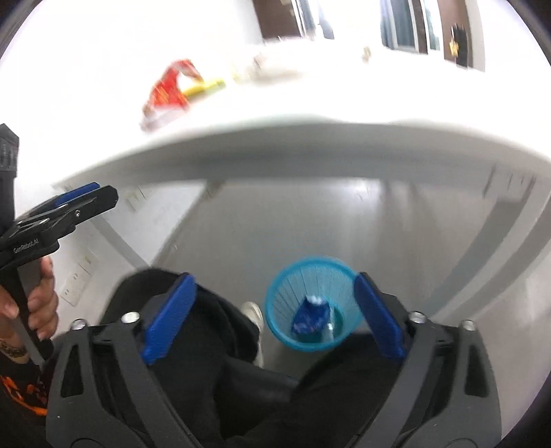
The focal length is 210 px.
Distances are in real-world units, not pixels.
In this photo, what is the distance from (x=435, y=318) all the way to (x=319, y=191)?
33.81 inches

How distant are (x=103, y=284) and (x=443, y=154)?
106.6cm

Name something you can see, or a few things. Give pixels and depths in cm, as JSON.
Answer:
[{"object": "blue bin", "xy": [312, 303], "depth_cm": 61.4}]

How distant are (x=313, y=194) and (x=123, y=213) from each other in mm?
959

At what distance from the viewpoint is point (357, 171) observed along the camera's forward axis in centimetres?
13.4

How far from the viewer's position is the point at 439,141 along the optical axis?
0.309 feet

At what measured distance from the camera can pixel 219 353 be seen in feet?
0.903

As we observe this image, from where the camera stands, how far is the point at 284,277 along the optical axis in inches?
23.09

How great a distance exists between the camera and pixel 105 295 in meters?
0.663

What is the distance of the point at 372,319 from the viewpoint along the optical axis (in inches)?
3.45

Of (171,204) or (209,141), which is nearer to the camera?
(209,141)

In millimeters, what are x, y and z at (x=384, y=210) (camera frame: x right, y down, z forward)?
(530, -44, 941)

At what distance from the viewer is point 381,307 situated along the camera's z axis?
0.081m

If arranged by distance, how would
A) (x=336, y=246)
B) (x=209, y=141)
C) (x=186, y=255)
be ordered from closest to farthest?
(x=209, y=141), (x=336, y=246), (x=186, y=255)

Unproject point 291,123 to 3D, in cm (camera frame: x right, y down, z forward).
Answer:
(0.9, -5.8, 11.9)

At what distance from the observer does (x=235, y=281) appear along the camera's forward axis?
2.797ft

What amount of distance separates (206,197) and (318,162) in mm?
1259

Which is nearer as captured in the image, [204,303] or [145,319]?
[145,319]
